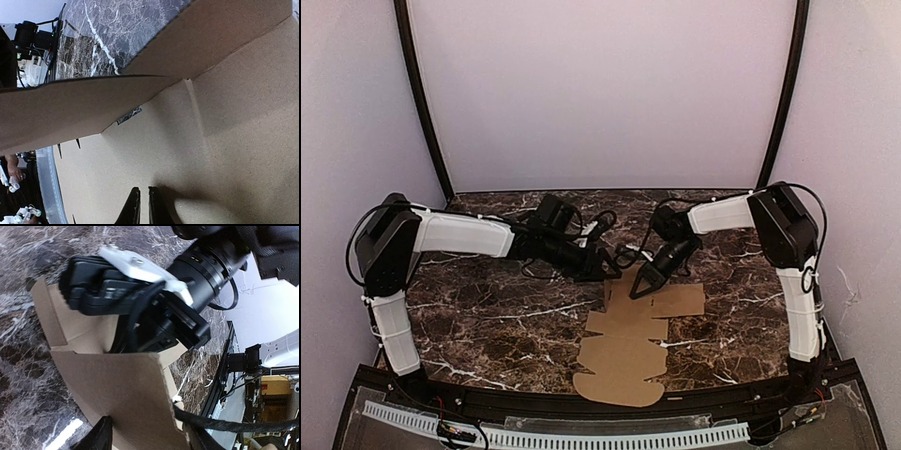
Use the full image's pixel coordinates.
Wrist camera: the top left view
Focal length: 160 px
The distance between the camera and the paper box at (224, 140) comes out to 69 millimeters.
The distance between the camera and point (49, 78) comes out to 431 millimeters.
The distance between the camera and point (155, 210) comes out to 66 millimeters.
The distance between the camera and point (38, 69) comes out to 652 millimeters.
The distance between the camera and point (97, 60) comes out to 171 millimeters.
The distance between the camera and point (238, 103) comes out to 65 millimeters.
